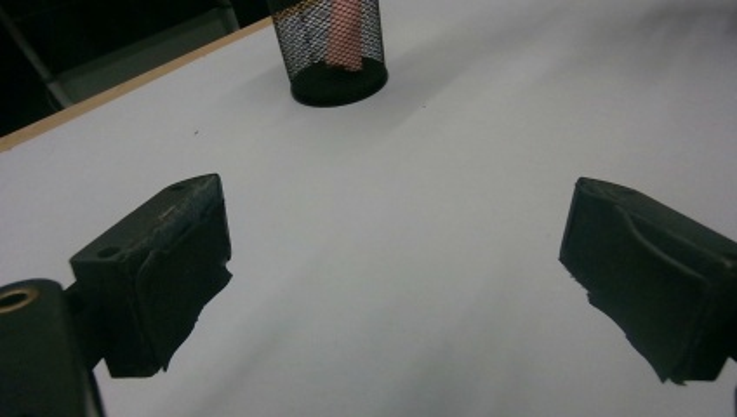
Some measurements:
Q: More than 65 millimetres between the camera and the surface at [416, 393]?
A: yes
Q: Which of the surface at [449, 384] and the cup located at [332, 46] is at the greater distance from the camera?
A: I think the cup located at [332, 46].
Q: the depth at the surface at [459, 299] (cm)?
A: About 16.0 centimetres.
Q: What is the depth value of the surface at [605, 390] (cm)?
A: About 12.7 centimetres from the camera.
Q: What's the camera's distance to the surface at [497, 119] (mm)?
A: The depth is 254 millimetres.
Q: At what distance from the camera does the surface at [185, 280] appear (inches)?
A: It's roughly 3.1 inches from the lens.
